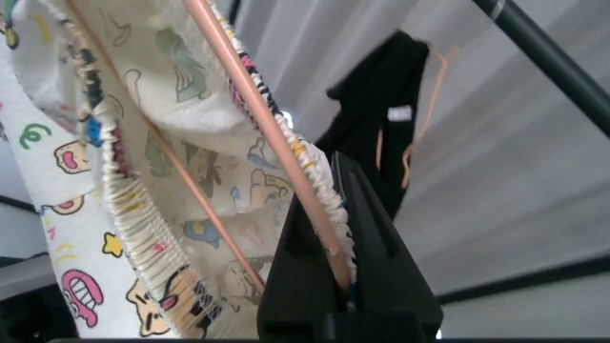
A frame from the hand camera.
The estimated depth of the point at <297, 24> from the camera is 1.303 metres.
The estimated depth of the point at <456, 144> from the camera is 1.013 metres.
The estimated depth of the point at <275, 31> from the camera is 1.403 metres.
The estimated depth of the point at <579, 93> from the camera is 0.350 metres.
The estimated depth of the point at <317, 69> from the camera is 1.335 metres.
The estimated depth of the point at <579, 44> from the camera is 0.705 metres.
